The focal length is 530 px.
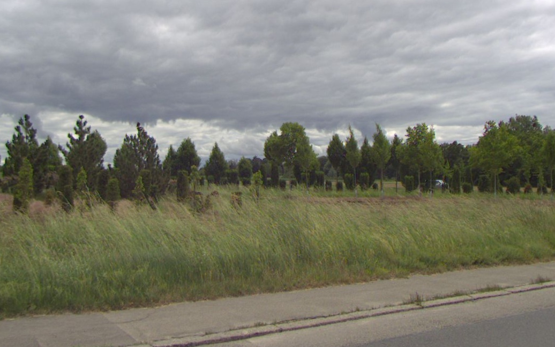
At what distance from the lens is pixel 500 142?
37751 mm

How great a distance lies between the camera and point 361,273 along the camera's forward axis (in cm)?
818

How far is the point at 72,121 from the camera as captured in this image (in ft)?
87.6

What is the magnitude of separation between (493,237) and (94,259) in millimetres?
7968

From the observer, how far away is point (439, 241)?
33.0ft

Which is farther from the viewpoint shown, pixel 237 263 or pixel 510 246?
pixel 510 246

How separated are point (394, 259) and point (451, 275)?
3.14 feet

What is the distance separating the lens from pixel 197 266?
284 inches

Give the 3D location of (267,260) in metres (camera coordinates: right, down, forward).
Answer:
(-0.17, 1.27, 8.06)

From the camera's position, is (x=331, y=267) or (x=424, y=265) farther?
(x=424, y=265)

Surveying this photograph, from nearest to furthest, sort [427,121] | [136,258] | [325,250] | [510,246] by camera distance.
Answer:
1. [136,258]
2. [325,250]
3. [510,246]
4. [427,121]

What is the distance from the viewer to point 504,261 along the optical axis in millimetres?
10027

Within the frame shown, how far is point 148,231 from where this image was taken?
7788 mm

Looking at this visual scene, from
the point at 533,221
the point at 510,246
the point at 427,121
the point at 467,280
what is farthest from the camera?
the point at 427,121

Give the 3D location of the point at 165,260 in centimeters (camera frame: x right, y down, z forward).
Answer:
(-157, 117, 728)

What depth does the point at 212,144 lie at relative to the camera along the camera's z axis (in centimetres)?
5599

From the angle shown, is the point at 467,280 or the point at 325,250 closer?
the point at 467,280

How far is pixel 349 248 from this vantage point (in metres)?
8.83

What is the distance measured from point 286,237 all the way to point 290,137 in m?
28.5

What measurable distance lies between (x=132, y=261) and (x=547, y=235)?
9653 mm

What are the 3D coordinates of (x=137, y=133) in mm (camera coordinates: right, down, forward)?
(-7199, -1983, 26643)

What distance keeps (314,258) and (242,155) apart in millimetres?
48311

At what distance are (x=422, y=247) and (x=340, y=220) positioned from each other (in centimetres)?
147
